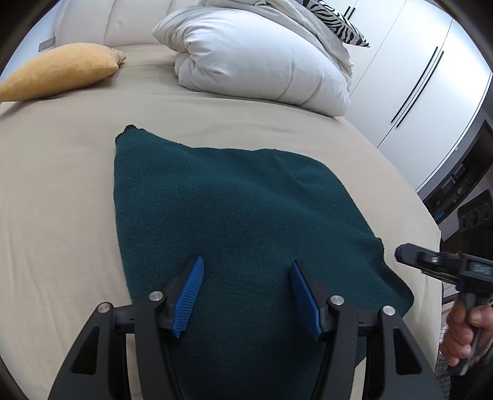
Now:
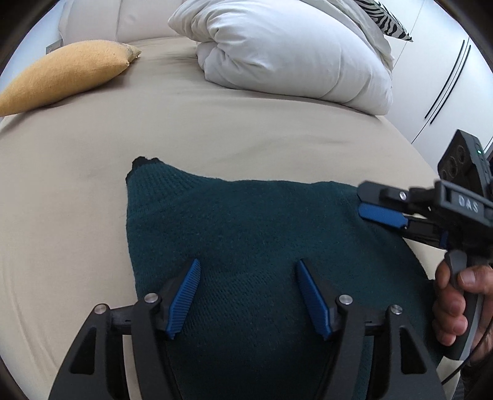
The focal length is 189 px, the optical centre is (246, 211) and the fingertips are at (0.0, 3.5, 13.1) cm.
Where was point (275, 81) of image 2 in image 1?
[233, 85]
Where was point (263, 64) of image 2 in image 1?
[223, 71]
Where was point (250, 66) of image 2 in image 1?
[213, 73]
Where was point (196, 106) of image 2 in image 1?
[168, 102]
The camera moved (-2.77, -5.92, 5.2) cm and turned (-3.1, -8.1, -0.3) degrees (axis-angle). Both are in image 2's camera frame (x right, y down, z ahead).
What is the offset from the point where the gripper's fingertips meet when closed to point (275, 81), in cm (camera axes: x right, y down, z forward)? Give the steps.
In image 1: (233, 85)
Lens distortion: too large to triangulate
Depth by eye ≈ 24.3 cm
Right of the camera ≈ 4.6 cm
Down from the camera ≈ -20.5 cm
Offset = (right, down, depth) - fingertips = (4.6, -20.5, 24.3) - (0.0, 3.5, 13.1) = (4.6, -24.0, 11.2) cm
Would the fingertips close on that exact spot? no
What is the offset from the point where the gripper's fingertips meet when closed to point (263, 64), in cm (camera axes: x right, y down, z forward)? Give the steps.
In image 1: (223, 71)
Lens distortion: too large to triangulate
Depth by eye ≈ 20.9 cm
Right of the camera ≈ 2.4 cm
Down from the camera ≈ -21.3 cm
Offset = (right, down, depth) - fingertips = (2.4, -21.3, 20.9) - (0.0, 3.5, 13.1) = (2.4, -24.8, 7.8) cm
Would the fingertips close on that exact spot? no
